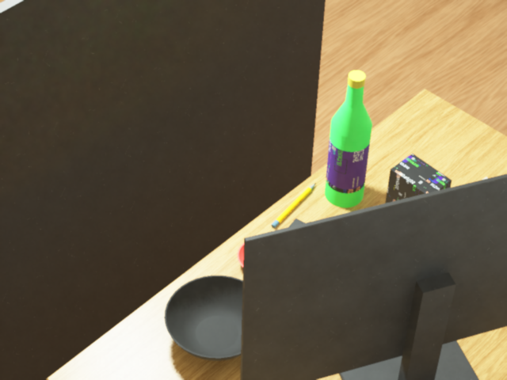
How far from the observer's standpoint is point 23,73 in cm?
204.6

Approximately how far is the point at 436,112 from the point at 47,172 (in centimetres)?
83.1

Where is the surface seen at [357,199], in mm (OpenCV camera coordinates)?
(201, 18, 2320)

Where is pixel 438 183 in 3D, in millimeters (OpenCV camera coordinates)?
(327, -12, 2132)

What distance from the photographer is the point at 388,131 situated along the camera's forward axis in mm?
2481

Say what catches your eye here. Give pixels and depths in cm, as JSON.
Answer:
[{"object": "pen", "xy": [291, 207], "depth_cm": 231.1}, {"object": "bottle", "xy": [348, 147], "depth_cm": 221.1}]

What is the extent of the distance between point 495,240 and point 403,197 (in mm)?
354

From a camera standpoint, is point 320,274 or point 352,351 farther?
point 352,351

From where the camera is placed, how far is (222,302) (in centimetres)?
213.7

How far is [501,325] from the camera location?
2.02 meters

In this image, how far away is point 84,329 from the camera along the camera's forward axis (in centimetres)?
262.4

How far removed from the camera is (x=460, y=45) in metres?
3.98

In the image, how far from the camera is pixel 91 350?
2075 mm

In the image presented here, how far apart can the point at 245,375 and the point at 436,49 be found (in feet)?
7.59

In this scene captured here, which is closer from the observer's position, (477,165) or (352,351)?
(352,351)

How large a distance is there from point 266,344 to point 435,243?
0.971ft

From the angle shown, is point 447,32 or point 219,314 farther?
point 447,32

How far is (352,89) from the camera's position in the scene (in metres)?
2.14
